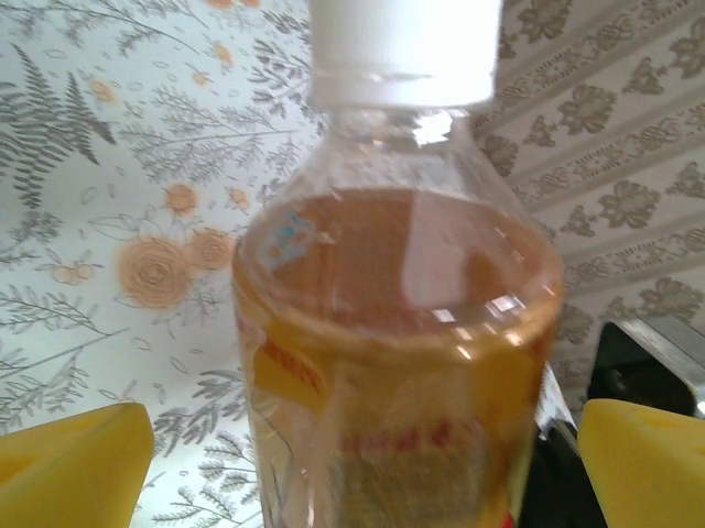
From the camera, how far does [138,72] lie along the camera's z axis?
0.959 feet

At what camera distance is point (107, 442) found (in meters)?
0.08

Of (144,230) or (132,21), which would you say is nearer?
(144,230)

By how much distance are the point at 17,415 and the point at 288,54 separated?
1.186 ft

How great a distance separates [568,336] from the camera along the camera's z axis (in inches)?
25.77

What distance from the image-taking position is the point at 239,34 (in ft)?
1.23

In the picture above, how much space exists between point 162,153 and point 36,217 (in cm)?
8.9

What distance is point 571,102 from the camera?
22.86 inches

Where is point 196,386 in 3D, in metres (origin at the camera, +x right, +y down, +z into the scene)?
(-0.095, 0.073, 0.255)

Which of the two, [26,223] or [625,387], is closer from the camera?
[625,387]

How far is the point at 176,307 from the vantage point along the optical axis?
26.1 centimetres

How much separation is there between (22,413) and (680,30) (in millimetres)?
697

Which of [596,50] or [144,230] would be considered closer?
[144,230]

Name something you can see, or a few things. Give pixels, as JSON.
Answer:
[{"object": "white cap", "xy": [402, 44]}]

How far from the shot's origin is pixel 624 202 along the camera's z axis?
0.57m

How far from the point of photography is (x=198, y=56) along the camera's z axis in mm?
334

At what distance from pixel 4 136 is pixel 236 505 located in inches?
9.43

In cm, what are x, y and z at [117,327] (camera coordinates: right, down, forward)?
(-13.1, 3.4, 23.4)
